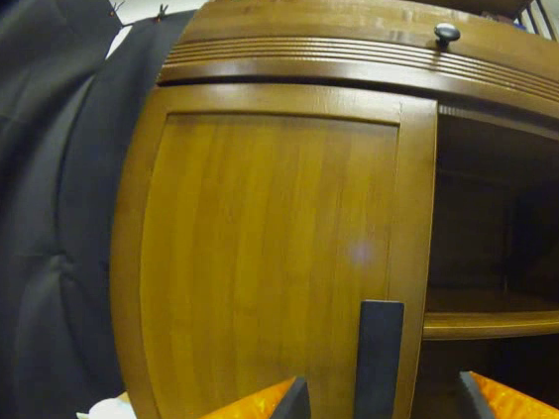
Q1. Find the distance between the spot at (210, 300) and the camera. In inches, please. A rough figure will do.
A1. 10

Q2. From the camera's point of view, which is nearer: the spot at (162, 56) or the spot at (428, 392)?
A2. spot at (428, 392)

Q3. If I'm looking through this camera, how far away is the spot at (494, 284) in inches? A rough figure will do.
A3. 20

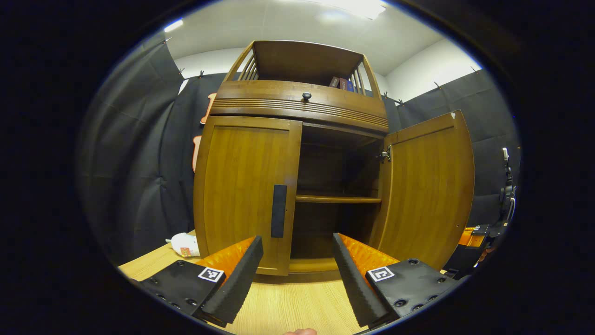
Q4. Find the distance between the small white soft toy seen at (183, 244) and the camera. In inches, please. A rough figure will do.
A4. 15

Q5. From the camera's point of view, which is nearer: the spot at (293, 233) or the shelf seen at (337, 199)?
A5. shelf seen at (337, 199)

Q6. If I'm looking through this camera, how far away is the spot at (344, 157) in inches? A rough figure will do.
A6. 29

